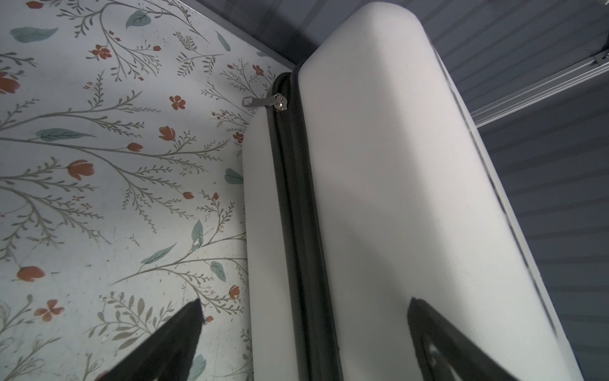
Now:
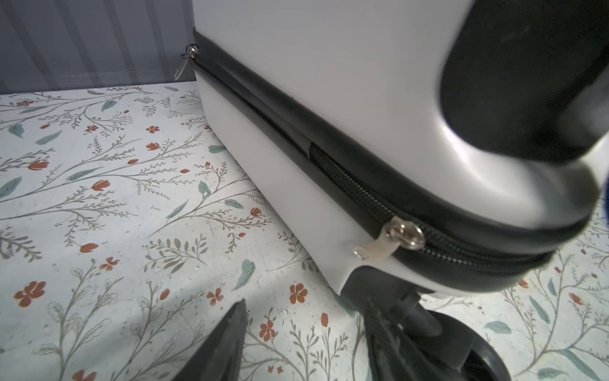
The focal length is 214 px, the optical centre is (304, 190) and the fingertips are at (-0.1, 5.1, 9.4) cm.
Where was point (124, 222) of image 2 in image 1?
[90, 247]
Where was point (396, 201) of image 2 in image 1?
out of view
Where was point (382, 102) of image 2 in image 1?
out of view
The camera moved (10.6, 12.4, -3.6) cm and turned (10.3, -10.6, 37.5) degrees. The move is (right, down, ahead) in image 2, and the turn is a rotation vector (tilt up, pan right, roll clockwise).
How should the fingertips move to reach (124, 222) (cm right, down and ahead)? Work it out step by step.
Same point in image 1: (90, 247)
Lens distortion: small
With the camera's turn undone = (90, 247) rotated by (-10.3, 10.6, -37.5) degrees = (221, 385)
Disparity in y = 385 - 222 = 163 px
Pixels from centre = 385 - 190 = 195 px
Depth = (focal length * move down - pixels from centre * move ahead) / disparity = (214 * 12.4 - 195 * (-3.6)) / 163 = (2653.6 - (-702)) / 163 = 3355.6 / 163 = 20.6 cm
Right of the camera ≈ -17.4 cm
Down from the camera ≈ 2.8 cm
Offset = (right, down, depth) - fingertips = (-17.4, 2.8, 20.6) - (-0.1, 5.1, 9.4) = (-17.3, -2.3, 11.2) cm
If I closed now, would that point be between the fingertips? no
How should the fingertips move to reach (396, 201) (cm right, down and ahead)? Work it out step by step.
Same point in image 1: out of view, so can't triangulate
Depth ≈ 9.6 cm
Right of the camera = (x - centre x) * depth / focal length = (396 - 304) * 9.6 / 214 = 4.1 cm
Down from the camera = (y - centre y) * depth / focal length = (201 - 190) * 9.6 / 214 = 0.5 cm
Offset = (right, down, depth) - fingertips = (4.1, 0.5, 9.6) - (-0.1, 5.1, 9.4) = (4.2, -4.6, 0.2) cm
If I closed now, would that point be between the fingertips? no
